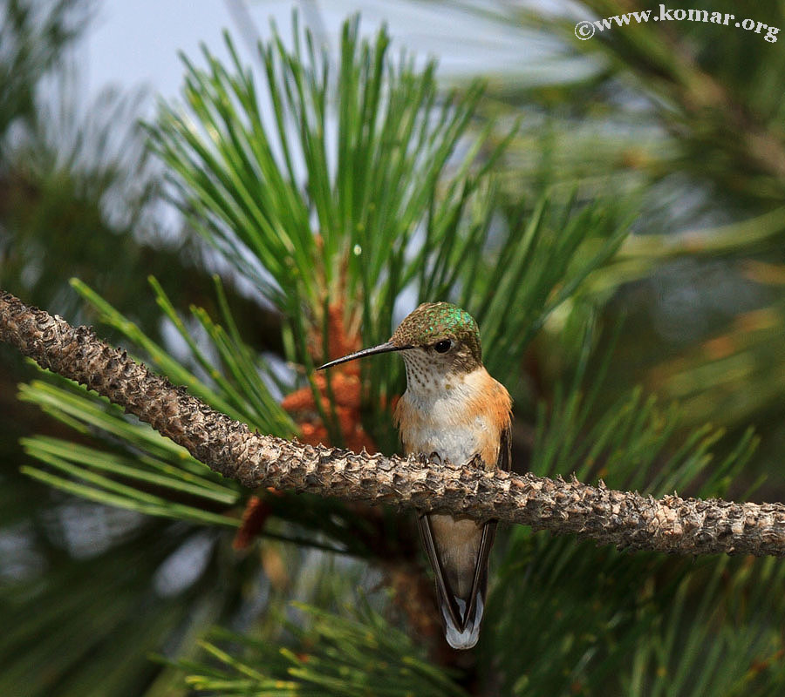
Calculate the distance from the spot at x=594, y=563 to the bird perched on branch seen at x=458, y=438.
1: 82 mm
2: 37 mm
2
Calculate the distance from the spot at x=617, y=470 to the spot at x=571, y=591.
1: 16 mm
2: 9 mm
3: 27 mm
3
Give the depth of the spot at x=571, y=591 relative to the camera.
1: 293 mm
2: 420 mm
1
